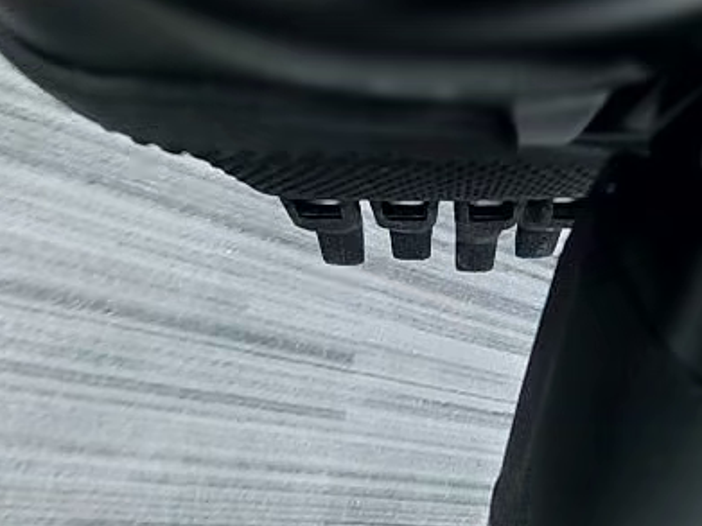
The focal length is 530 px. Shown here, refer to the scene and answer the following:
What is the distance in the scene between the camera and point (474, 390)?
0.69 m

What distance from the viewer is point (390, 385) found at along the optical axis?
0.65m

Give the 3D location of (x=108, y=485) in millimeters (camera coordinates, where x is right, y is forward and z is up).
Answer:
(-229, 527, -213)

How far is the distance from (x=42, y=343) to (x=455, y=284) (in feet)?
1.49

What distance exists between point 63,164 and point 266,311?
0.747 ft

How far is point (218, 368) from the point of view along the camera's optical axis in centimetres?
58.5

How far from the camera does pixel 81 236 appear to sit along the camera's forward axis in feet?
1.87

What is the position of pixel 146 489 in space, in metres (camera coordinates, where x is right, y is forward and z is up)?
(-0.199, 0.537, -0.222)

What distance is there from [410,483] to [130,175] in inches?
18.00

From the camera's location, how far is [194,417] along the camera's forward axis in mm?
566

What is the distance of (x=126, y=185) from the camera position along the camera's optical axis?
0.59 metres

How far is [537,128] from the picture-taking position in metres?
0.05

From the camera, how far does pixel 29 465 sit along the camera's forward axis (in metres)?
0.51

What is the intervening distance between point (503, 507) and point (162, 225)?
0.58 m

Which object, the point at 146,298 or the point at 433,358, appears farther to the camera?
the point at 433,358

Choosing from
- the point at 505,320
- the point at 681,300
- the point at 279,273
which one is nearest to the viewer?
the point at 681,300

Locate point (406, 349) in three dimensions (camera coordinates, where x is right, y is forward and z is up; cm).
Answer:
(6.9, 66.7, -10.8)

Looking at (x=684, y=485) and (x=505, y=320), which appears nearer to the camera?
(x=684, y=485)

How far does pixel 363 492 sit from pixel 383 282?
25.6cm

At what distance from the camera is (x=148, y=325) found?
1.873ft

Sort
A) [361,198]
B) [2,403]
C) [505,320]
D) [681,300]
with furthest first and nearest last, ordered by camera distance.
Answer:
[505,320], [2,403], [361,198], [681,300]

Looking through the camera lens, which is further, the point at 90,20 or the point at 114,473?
the point at 114,473

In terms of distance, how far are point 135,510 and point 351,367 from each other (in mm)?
261
